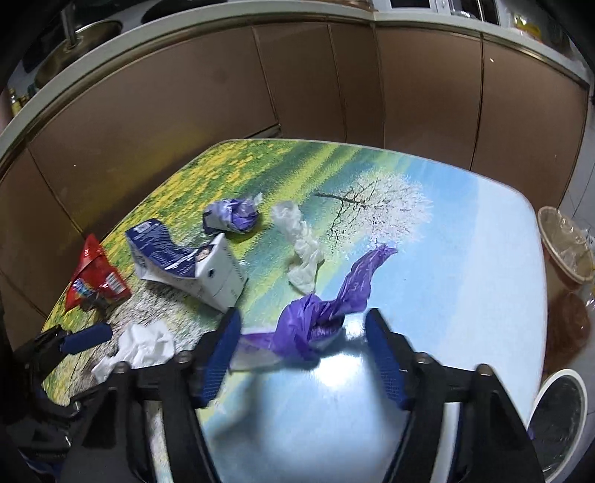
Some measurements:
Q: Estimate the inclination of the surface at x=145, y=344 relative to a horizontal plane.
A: About 37 deg.
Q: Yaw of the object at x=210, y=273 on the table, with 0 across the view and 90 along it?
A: About 27 deg.
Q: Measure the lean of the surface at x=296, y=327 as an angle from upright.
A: About 66 deg.
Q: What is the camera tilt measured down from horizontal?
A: About 45 deg.
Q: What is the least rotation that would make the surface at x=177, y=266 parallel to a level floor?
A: About 17 deg.
